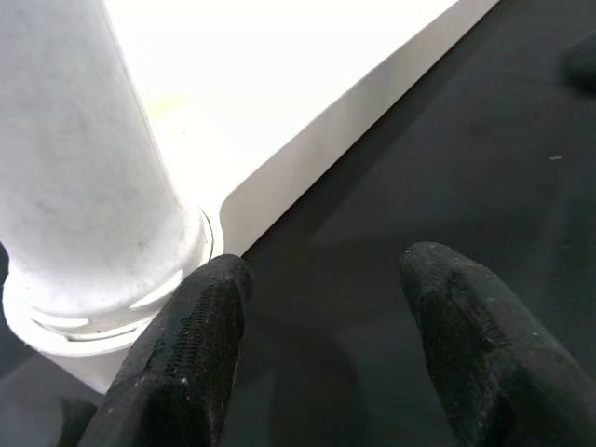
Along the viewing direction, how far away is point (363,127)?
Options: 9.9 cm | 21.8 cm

21.8 cm

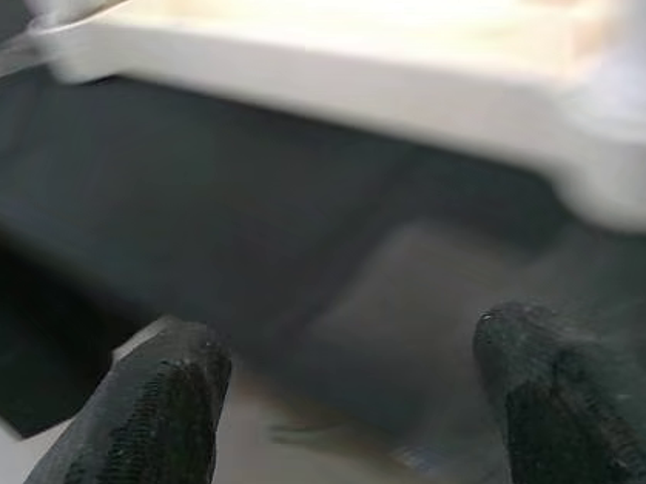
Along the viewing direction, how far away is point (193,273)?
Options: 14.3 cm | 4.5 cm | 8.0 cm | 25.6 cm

25.6 cm

